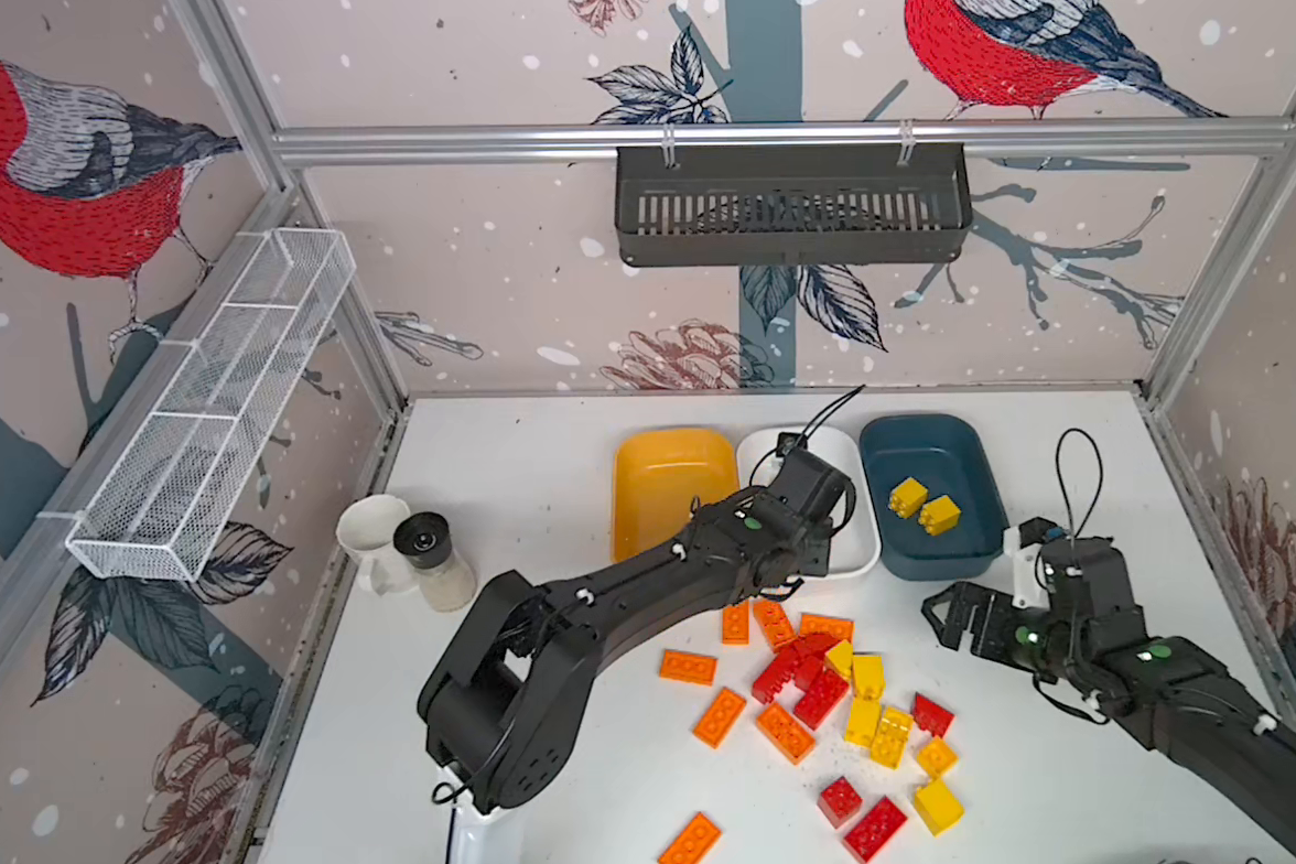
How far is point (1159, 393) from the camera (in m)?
1.25
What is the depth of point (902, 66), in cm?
91.4
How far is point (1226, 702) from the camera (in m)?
0.56
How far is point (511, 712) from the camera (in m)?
0.50
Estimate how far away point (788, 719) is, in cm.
89.4
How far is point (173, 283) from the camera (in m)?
0.84
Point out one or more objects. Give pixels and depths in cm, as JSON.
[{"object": "yellow lego brick", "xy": [938, 807], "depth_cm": 82.8}, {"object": "red lego brick", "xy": [865, 839], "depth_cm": 81.4}, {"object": "small yellow lego brick", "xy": [938, 756], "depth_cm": 86.9}, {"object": "orange lego brick", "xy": [694, 838], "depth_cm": 81.6}, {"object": "small red lego brick", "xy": [838, 800], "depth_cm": 81.2}, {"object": "red lego brick", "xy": [932, 717], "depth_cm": 88.0}]
